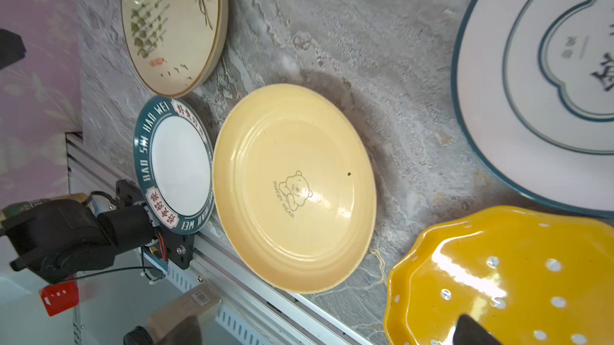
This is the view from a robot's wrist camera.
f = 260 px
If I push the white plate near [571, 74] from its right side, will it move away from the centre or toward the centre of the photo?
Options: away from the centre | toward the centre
toward the centre
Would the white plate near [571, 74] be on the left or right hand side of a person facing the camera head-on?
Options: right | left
left
